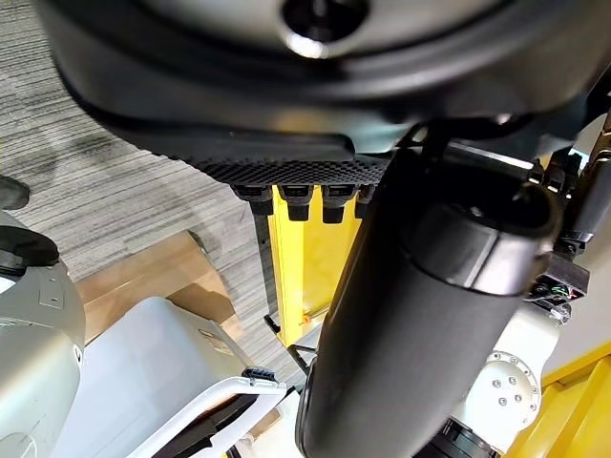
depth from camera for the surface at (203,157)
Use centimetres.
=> roughly 6.1 centimetres
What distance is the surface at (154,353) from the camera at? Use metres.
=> roughly 0.625 metres
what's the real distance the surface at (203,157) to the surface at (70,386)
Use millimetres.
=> roughly 327 millimetres
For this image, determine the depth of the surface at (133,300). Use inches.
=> roughly 28.6 inches
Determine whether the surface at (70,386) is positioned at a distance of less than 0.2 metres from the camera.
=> no
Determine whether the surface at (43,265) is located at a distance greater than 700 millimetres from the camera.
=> no
